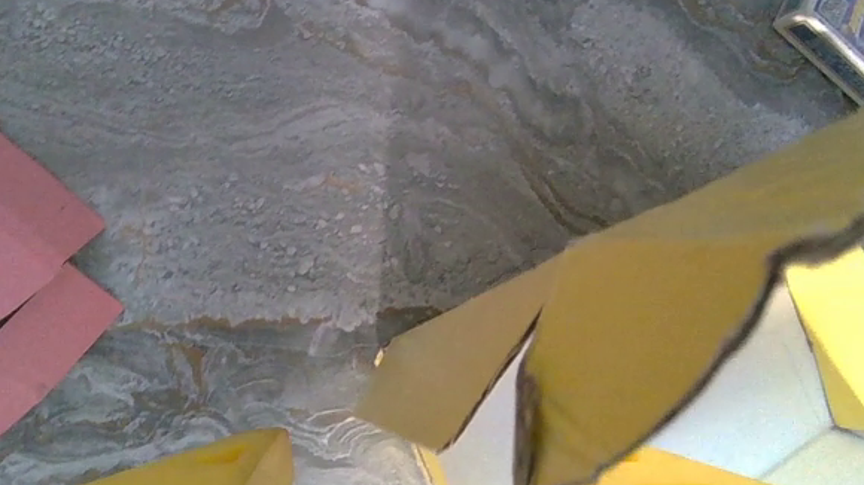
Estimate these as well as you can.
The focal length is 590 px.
**Question:** What is the two-direction offset between the gripper axis and the box near [827, 12]?
(1) 18.5 cm to the right and 5.2 cm up
(2) 18.5 cm to the left and 5.2 cm down
(3) 18.5 cm to the left and 5.2 cm up
(4) 18.5 cm to the right and 5.2 cm down
**Answer:** 1

**Question:** With 30 cm more along my pointing direction, would I still be short of the box near [827, 12]?
(1) Yes
(2) No
**Answer:** 2

